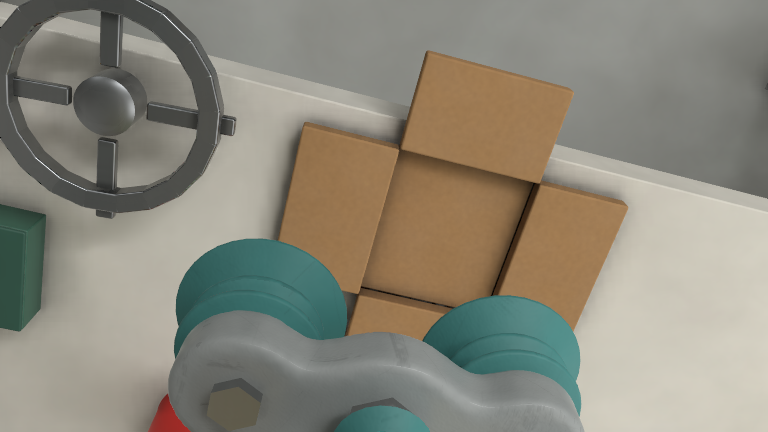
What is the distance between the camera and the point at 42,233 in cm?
58.1

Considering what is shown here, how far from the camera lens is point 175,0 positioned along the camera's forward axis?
4.336ft

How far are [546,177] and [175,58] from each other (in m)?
0.32

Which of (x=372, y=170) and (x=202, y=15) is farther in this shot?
(x=202, y=15)

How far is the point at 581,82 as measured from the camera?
139.0cm

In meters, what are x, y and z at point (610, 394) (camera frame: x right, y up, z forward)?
(0.225, -0.177, 0.662)

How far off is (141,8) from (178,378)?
408mm

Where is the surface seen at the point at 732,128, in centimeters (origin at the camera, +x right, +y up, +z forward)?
(74.8, 18.8, 143.2)

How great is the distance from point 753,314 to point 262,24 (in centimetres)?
104.4

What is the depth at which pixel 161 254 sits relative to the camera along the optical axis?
1.959 ft

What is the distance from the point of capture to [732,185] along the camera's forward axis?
1.49 m

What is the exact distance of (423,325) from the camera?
60.6 cm

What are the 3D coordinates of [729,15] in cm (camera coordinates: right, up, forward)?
(69.3, 40.2, 133.7)

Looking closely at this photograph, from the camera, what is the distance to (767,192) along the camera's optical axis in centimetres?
149.2

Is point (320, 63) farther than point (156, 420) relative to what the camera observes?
Yes

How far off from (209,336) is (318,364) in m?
0.02

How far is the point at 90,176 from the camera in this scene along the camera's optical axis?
0.57m

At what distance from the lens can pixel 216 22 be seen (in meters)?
1.34

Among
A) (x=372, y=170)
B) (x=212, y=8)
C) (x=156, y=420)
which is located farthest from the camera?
(x=212, y=8)

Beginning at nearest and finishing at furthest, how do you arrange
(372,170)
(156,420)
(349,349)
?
(349,349) → (372,170) → (156,420)

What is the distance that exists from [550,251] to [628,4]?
0.94m

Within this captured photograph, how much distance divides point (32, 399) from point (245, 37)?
880 millimetres

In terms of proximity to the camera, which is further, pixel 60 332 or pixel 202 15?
pixel 202 15
